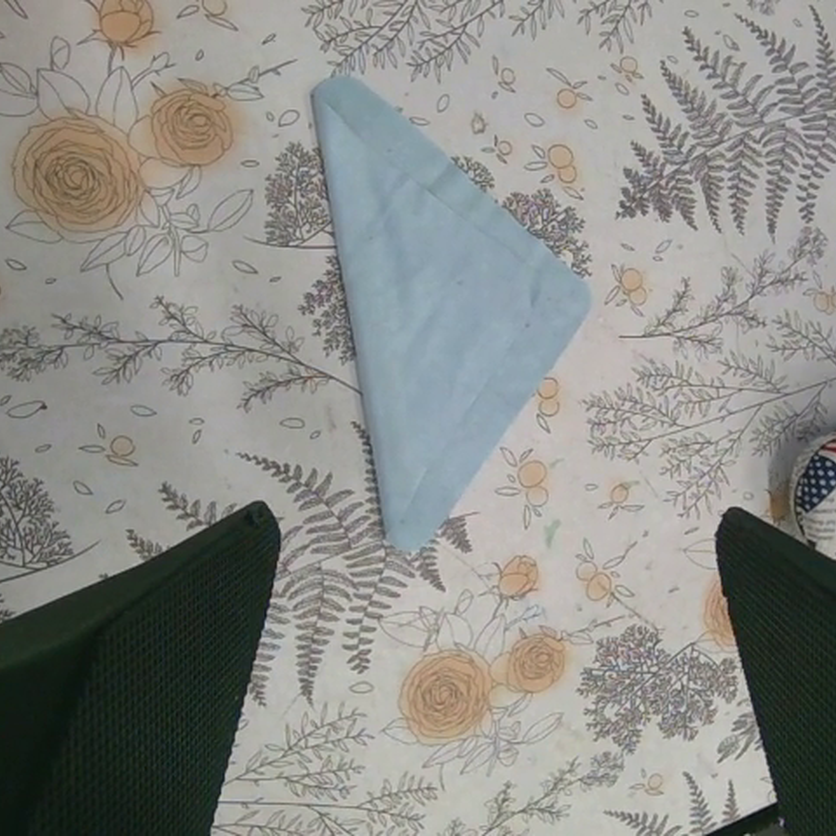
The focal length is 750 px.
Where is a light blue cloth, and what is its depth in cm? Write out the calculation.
Location: (467, 303)
Edge pixels: (350, 318), (580, 279)
Apparent span = √((580 - 350)² + (318 - 279)²) = 233 px
Actual span ≈ 9.8 cm
Distance from the camera = focal length × actual span / apparent span = 750 × 9.8 / 233 = 31.5 cm
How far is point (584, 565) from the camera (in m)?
0.328
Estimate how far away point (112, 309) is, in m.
0.256
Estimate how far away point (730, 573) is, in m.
0.142
